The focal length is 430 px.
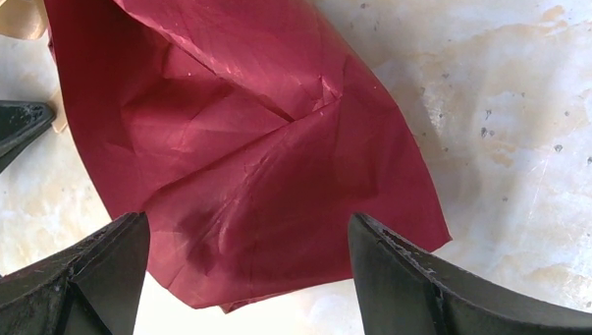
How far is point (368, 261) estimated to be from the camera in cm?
12.8

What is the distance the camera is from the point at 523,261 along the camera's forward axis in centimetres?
17.1

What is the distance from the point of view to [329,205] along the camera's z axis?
15.5 cm

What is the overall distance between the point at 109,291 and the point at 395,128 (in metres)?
0.105

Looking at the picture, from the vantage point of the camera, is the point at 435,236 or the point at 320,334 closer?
the point at 435,236

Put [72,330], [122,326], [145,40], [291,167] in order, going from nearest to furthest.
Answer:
[72,330], [122,326], [291,167], [145,40]

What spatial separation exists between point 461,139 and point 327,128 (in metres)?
0.065

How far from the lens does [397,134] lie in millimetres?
153

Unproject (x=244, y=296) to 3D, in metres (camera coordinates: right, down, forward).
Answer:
(-0.020, 0.049, 0.160)

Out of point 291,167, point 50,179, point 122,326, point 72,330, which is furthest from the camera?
point 50,179

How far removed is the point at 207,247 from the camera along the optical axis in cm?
15.4

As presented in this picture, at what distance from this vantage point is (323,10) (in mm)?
198

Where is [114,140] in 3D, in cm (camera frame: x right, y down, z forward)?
(-8.2, -1.2, 18.4)

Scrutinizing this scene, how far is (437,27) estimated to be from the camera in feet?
0.580

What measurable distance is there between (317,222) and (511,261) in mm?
79

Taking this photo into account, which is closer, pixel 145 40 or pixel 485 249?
pixel 485 249

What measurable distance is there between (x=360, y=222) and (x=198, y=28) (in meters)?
0.087

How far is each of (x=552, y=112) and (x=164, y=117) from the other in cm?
15.2

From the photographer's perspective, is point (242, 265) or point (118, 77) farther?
point (118, 77)

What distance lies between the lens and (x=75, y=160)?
0.948 ft

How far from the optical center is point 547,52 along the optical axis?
161mm

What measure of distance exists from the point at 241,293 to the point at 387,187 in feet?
0.220

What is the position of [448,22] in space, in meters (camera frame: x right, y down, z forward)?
(0.060, -0.058, 0.175)
